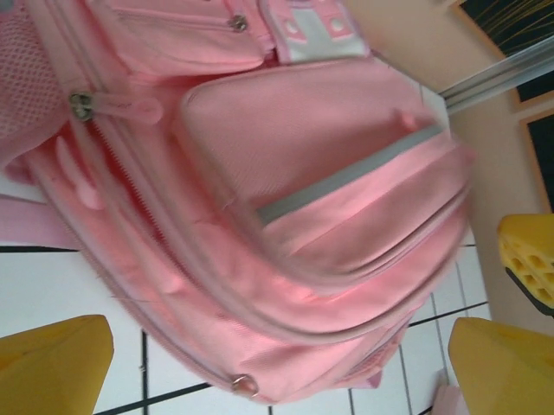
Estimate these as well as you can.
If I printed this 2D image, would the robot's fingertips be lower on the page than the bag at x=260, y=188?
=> yes
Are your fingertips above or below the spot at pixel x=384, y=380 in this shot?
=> above
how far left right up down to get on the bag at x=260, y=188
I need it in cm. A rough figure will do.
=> left 1, up 0
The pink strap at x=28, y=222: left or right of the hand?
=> left
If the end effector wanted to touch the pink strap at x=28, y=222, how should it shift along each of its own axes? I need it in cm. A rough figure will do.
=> left 15, down 2, forward 10
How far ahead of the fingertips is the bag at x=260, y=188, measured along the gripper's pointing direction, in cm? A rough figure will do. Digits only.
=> 10
